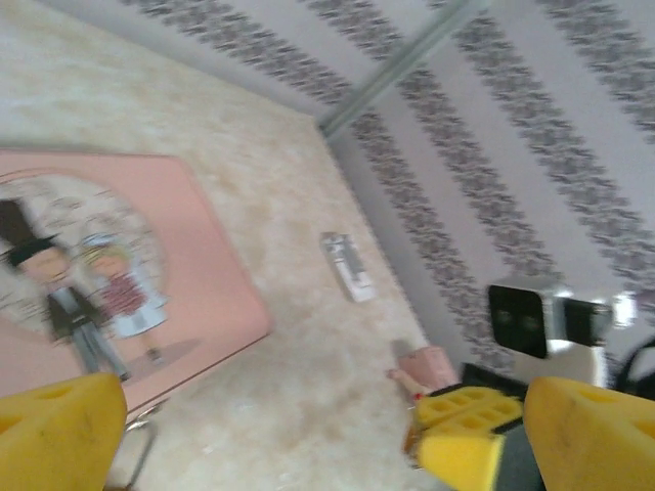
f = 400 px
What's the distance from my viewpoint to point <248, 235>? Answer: 50.7cm
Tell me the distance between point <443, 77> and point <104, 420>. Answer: 83.8cm
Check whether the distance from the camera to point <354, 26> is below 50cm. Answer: no
